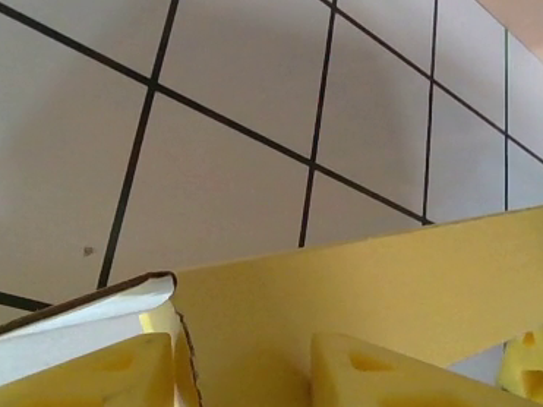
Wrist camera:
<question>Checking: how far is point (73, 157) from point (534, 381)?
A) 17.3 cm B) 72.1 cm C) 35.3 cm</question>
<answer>A) 17.3 cm</answer>
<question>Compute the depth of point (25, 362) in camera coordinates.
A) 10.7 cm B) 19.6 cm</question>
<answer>B) 19.6 cm</answer>
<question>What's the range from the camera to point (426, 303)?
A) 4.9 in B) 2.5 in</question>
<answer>A) 4.9 in</answer>
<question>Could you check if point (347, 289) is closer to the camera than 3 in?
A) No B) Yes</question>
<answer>A) No</answer>
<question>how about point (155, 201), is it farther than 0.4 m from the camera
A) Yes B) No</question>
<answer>B) No</answer>
